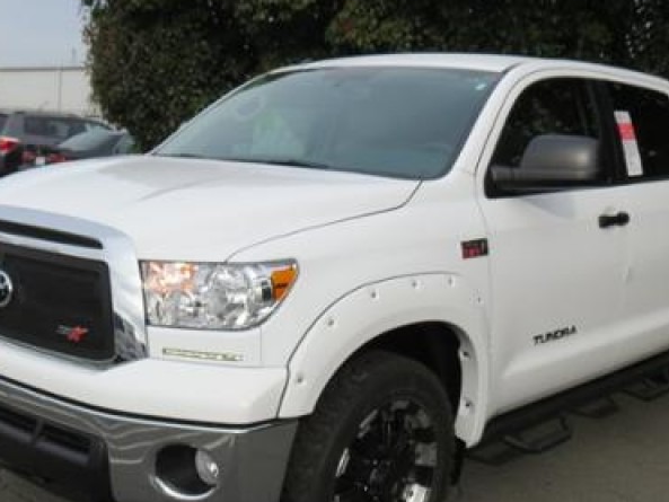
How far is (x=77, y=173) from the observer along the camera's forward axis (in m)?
3.63

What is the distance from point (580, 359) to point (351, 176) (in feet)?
4.43

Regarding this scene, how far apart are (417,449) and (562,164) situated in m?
1.17

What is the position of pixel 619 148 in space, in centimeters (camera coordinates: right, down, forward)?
(132, -47, 455)

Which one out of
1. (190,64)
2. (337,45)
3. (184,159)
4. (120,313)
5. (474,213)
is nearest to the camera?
(120,313)

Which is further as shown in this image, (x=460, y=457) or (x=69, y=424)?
(x=460, y=457)

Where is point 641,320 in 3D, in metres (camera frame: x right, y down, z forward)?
(1.42, 0.32, 4.54)

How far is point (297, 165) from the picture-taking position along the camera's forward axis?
3837 mm

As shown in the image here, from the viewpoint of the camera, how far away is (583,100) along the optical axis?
14.7ft

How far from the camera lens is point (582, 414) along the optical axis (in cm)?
522

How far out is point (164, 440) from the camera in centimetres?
275

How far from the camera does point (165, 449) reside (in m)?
2.79

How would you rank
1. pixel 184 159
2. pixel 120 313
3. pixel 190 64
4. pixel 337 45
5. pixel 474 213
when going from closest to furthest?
1. pixel 120 313
2. pixel 474 213
3. pixel 184 159
4. pixel 337 45
5. pixel 190 64

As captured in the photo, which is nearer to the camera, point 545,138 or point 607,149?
point 545,138

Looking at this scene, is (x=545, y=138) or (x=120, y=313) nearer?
(x=120, y=313)

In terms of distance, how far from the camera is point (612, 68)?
481 cm

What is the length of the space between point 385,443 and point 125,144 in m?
13.1

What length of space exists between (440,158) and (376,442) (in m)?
1.09

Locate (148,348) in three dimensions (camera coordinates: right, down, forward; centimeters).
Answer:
(-54, 28, 283)

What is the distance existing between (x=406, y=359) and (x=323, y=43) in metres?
8.16

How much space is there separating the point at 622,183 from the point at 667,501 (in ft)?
4.68

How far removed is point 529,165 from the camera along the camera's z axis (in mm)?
3673

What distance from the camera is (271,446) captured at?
2791 millimetres
